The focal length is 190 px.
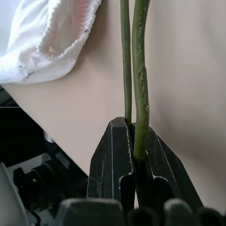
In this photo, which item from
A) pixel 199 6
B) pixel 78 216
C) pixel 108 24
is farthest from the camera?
pixel 108 24

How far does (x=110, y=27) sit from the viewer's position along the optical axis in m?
0.13

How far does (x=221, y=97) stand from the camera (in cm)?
9.6

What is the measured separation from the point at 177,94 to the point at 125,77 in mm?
36

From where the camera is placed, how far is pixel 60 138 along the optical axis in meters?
0.21

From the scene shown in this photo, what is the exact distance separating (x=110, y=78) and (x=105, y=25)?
0.124 feet

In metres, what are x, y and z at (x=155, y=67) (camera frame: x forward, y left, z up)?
(0.116, -0.026, 0.029)

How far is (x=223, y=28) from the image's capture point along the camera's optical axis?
90 millimetres

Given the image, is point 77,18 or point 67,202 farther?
point 77,18

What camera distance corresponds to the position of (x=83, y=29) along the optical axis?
0.14m

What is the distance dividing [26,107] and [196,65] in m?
0.24

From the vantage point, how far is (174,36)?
0.344ft

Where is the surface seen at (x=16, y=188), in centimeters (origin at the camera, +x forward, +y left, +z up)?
(29.9, 15.5, -12.0)

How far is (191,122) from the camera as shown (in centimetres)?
10.7

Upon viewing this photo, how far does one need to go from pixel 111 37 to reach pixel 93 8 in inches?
1.00

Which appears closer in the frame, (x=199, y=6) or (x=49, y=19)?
(x=199, y=6)

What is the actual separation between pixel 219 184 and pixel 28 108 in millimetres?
243

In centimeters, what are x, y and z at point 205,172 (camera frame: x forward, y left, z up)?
(10.6, -5.3, -3.4)

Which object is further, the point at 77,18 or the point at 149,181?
the point at 77,18

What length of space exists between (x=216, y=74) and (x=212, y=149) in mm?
41

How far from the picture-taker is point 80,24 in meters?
0.14

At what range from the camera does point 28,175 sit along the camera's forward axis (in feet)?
1.06

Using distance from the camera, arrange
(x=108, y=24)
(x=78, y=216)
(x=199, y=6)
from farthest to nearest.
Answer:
(x=108, y=24) → (x=199, y=6) → (x=78, y=216)
